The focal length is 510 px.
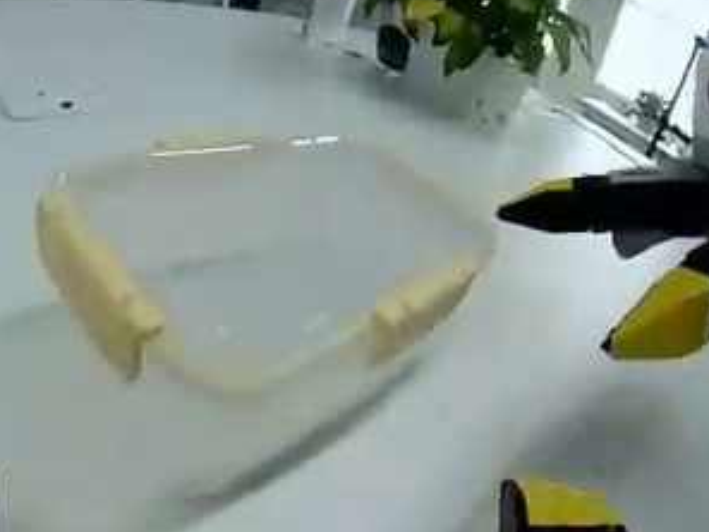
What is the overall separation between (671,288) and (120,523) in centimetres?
19.9

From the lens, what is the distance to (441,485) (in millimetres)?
194

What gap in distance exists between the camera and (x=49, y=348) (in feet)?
0.569

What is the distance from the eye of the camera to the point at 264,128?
0.448m

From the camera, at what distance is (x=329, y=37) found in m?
0.939

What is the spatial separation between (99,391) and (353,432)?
102 mm

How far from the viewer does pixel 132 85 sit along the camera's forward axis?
44.1 centimetres

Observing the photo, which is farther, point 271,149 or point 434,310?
point 271,149

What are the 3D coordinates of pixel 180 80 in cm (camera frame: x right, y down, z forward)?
(-17.9, -19.8, 49.1)

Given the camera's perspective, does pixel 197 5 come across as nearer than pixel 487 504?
No

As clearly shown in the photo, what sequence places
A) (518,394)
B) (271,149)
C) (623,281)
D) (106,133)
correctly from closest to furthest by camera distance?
(271,149)
(518,394)
(106,133)
(623,281)

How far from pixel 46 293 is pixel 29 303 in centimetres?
1.0

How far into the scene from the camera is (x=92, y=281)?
11.5cm

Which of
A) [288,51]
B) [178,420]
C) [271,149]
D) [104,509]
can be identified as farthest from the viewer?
[288,51]

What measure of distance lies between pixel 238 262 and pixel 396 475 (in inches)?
5.50

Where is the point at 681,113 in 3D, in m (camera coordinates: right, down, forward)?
(2.718, -1.155, 3.356)

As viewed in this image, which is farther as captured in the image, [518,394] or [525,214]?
[525,214]

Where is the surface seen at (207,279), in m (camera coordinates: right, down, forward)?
(-0.073, 0.007, 0.246)

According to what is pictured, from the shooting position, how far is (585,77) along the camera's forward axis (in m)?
5.007

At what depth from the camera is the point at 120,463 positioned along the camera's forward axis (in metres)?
0.149

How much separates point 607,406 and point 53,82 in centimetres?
51.7

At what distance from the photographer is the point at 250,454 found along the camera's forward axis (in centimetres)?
17.5

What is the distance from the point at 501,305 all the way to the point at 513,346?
0.040m
